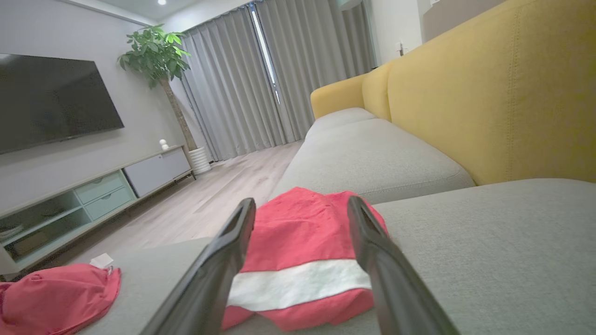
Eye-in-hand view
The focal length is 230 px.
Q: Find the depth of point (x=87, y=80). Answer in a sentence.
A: The depth of point (x=87, y=80) is 2.19 m.
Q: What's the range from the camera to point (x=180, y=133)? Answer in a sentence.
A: Point (x=180, y=133) is at a depth of 3.43 m.
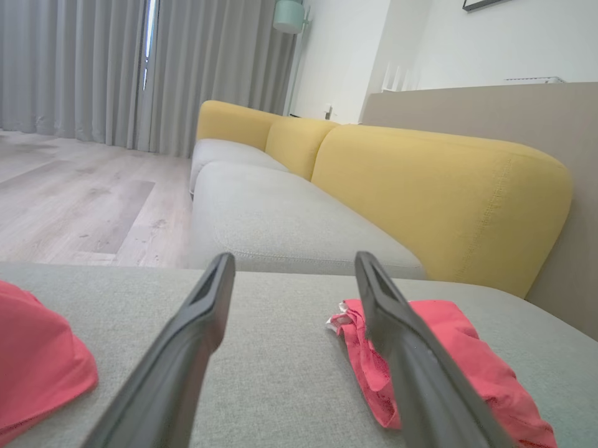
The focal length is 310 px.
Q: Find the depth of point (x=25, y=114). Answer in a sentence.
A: The depth of point (x=25, y=114) is 2.85 m.
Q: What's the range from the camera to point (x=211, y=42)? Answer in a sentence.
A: Point (x=211, y=42) is at a depth of 3.18 m.
